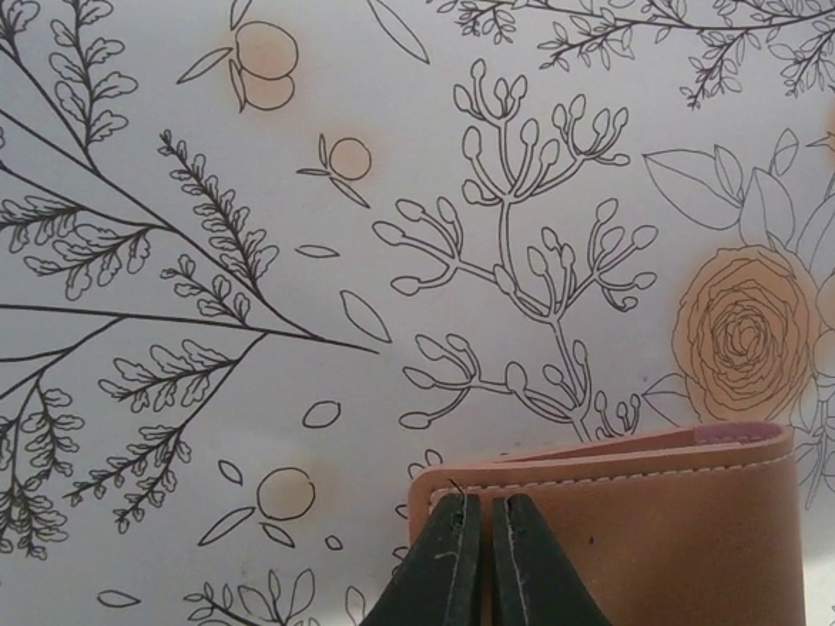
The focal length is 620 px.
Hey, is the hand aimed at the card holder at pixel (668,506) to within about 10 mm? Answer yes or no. No
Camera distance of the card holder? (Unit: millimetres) 104 mm
